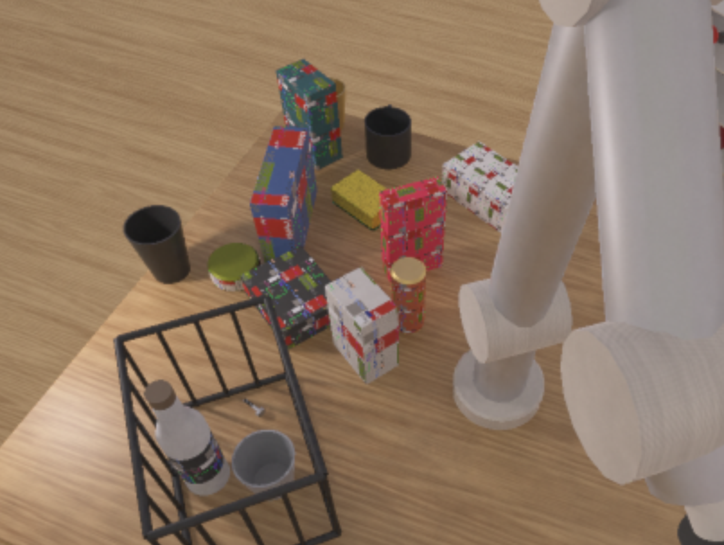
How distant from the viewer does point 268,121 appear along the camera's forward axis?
9.529 ft

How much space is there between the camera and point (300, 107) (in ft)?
4.11

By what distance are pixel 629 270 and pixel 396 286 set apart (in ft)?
1.97

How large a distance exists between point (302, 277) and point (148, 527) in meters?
0.49

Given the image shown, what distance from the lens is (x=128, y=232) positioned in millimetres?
1113

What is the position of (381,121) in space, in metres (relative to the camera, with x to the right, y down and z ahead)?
(0.042, -0.298, 1.353)

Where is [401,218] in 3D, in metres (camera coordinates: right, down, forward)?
(0.063, -0.083, 1.042)

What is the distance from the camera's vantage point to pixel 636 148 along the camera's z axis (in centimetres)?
40.4

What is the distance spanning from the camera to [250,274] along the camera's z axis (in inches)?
43.64

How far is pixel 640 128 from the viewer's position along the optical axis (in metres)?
0.40

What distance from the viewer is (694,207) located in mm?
393

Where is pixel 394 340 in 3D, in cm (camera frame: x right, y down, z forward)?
(4.8, 10.1, 98.2)

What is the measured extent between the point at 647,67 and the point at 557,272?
1.101 ft

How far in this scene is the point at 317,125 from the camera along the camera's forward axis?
126.6cm

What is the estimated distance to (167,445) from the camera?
81.4 cm

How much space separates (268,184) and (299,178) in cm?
6.1
